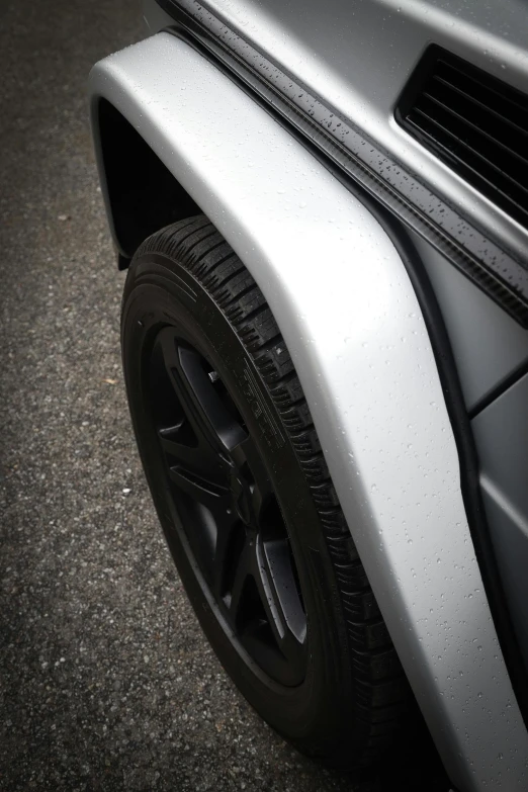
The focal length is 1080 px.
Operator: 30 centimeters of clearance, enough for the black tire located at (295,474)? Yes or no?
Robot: yes
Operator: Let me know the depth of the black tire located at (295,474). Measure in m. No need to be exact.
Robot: approximately 1.28 meters
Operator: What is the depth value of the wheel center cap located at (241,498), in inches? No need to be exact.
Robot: approximately 59 inches
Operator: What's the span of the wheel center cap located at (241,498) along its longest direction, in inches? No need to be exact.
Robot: approximately 3 inches
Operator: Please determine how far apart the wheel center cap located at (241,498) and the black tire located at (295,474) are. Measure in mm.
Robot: approximately 228 millimeters
